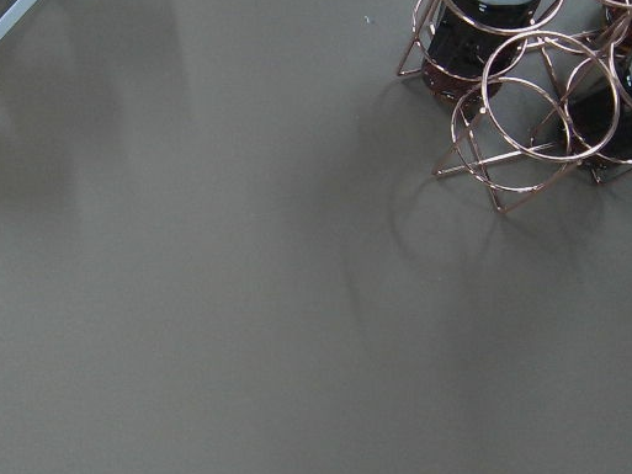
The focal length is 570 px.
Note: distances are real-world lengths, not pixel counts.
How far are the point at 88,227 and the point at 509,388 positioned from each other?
13.15 inches

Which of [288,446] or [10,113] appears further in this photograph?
[10,113]

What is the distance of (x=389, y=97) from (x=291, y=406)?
0.844 ft

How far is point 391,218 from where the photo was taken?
448 millimetres

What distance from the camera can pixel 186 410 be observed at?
39.7cm

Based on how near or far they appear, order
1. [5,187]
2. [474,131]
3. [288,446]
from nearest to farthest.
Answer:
[288,446], [5,187], [474,131]

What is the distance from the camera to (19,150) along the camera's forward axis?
43.5cm

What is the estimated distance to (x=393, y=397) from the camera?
0.412 m

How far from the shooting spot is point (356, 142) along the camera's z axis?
0.462 meters

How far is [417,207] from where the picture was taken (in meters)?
0.452

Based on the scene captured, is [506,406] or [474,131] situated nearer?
[506,406]

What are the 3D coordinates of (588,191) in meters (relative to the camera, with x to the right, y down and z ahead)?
(0.219, -0.037, 0.468)

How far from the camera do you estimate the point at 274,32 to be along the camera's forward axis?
48.1cm

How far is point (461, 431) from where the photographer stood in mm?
410

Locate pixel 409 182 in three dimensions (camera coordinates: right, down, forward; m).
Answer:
(0.074, -0.043, 0.457)

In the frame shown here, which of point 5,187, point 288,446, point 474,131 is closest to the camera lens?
point 288,446

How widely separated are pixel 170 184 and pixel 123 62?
111mm

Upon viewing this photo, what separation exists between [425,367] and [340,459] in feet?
0.296

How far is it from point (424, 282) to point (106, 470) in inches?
10.35

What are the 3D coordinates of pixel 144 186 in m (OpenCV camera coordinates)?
(-0.131, -0.039, 0.436)

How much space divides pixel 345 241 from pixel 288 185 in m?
0.063

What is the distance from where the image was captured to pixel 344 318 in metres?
0.424
